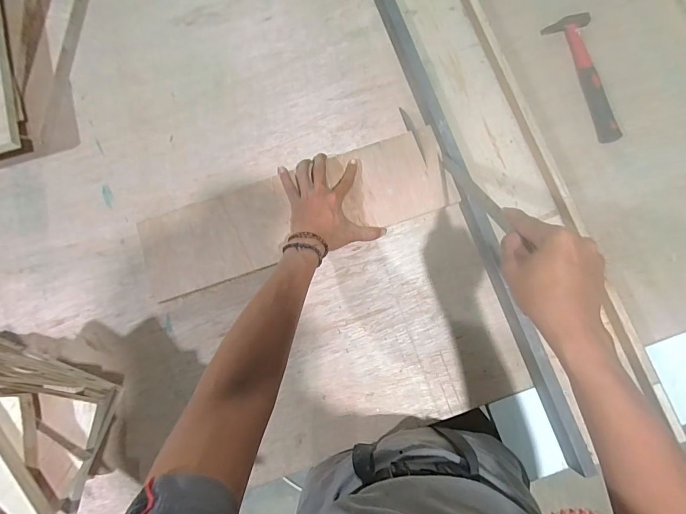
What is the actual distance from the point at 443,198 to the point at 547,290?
0.298 meters

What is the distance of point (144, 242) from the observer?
1.939ft

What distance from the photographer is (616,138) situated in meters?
0.618

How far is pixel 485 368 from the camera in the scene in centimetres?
55.9

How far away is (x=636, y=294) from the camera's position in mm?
582

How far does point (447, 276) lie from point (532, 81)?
393 mm

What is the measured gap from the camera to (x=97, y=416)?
1.472 ft

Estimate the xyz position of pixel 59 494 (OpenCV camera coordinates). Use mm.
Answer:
(-333, 279, 423)

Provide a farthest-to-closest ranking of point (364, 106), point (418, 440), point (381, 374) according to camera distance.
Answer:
point (364, 106) → point (381, 374) → point (418, 440)

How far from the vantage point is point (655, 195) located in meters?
0.609

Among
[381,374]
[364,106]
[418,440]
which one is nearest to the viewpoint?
[418,440]

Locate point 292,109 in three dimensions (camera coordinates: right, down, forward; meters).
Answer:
(-0.090, -0.264, 0.642)

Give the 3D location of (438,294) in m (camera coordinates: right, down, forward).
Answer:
(0.153, 0.060, 0.580)

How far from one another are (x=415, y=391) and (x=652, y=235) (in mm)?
474

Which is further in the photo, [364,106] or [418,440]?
[364,106]

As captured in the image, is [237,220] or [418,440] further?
[237,220]

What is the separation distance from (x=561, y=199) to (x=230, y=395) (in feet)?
1.826

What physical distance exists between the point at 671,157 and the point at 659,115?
81 millimetres

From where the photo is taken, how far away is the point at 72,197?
24.61 inches

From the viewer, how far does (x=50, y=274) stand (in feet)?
2.032

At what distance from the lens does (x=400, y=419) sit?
550 mm

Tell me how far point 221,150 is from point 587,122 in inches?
25.25

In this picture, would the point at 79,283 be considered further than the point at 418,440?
Yes
